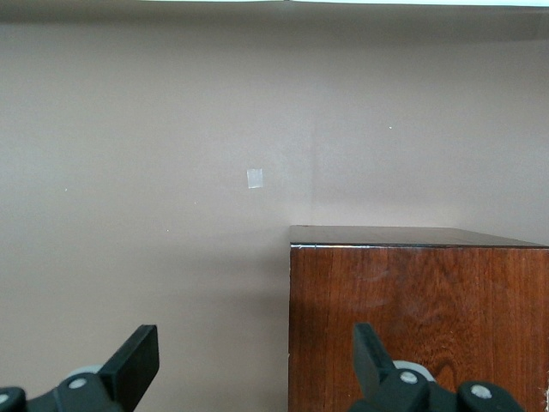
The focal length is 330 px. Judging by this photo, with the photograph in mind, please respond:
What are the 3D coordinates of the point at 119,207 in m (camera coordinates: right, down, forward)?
(-0.258, -0.004, 0.543)

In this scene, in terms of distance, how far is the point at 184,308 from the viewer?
1.786 ft

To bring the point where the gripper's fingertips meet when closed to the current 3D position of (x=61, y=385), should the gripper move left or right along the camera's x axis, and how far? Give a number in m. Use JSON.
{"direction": "left", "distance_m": 0.058}

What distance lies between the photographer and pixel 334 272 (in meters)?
0.326

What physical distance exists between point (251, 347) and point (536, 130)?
0.572 m

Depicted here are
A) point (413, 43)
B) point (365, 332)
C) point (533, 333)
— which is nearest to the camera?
point (365, 332)

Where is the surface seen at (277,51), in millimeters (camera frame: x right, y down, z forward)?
(0, -252, 528)

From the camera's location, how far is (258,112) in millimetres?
532

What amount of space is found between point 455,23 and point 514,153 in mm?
225

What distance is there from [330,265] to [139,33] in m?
0.484

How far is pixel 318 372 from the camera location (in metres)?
0.328

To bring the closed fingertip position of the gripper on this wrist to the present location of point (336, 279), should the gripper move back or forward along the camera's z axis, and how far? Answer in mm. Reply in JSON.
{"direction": "forward", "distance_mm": 161}

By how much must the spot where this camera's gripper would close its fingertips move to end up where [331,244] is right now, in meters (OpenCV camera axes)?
(0.064, -0.028, 0.164)

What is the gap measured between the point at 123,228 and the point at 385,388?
527 mm

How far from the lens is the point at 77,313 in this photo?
550 mm

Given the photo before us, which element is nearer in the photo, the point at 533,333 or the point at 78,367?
the point at 533,333

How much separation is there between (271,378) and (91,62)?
1.954 feet

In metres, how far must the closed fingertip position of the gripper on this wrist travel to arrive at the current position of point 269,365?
0.423

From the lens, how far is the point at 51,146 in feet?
1.784

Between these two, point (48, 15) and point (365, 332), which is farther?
point (48, 15)

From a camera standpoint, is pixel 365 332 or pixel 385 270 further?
pixel 385 270

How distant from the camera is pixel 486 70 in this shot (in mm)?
520

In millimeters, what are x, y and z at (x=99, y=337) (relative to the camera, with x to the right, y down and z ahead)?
(-297, 214, 550)

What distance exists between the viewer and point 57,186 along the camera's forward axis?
1.789 feet

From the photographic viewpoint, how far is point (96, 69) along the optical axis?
0.538 meters

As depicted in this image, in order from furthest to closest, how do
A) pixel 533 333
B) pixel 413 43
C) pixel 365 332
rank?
pixel 413 43 → pixel 533 333 → pixel 365 332

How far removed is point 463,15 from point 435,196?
28.8 centimetres
